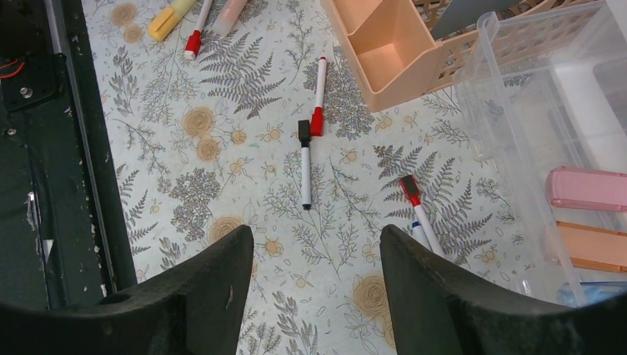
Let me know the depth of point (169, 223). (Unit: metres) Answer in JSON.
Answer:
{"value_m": 0.408}
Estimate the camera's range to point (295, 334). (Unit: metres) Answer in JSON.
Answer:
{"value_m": 0.356}
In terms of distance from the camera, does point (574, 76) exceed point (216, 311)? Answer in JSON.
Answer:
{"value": true}
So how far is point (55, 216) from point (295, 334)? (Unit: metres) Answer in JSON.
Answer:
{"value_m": 0.314}
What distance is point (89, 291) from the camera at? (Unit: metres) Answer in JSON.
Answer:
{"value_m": 0.390}
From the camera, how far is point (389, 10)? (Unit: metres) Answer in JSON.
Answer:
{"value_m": 0.395}
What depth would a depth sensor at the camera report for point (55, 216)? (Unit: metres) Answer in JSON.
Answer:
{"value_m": 0.422}
